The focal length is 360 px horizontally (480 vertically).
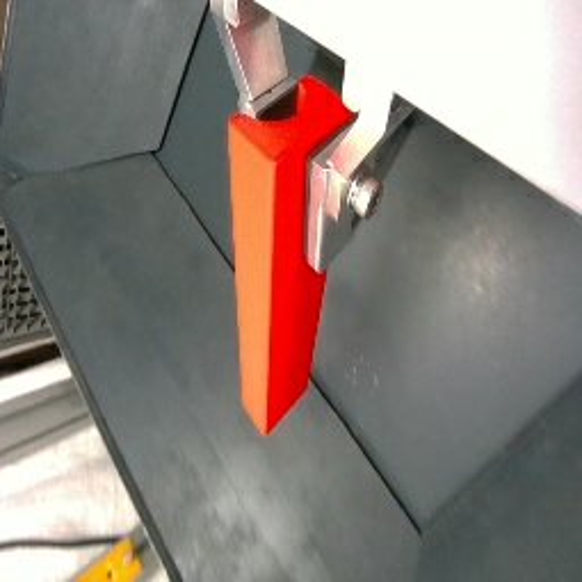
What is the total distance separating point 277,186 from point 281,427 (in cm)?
31.3

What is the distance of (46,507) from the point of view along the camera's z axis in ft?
1.316

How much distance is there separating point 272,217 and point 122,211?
0.442 metres

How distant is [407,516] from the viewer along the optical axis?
36.4cm

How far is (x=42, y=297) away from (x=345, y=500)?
1.381ft

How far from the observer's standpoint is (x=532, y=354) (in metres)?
0.303

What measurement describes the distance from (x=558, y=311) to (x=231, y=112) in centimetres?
37.6

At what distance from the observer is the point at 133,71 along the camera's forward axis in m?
0.468

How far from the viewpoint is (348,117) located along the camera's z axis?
117mm

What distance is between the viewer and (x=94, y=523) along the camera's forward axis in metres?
0.421

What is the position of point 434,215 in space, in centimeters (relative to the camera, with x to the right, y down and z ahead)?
(13.4, -5.3, 33.4)

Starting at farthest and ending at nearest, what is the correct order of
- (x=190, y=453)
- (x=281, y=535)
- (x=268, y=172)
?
1. (x=190, y=453)
2. (x=281, y=535)
3. (x=268, y=172)

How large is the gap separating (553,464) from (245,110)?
30.6 cm

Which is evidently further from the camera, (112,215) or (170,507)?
(112,215)

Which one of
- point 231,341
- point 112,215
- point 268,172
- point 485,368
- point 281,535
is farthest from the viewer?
point 112,215

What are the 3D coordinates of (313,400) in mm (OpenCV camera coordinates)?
(26, 92, 401)

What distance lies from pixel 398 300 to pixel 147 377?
289mm

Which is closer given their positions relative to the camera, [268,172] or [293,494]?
[268,172]

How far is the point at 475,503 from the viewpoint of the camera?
12.57 inches

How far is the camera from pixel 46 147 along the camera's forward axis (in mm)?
501

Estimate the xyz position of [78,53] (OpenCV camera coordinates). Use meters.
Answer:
(-0.277, -0.233, 0.454)

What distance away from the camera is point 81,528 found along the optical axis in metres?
0.410

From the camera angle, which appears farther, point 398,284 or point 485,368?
point 398,284
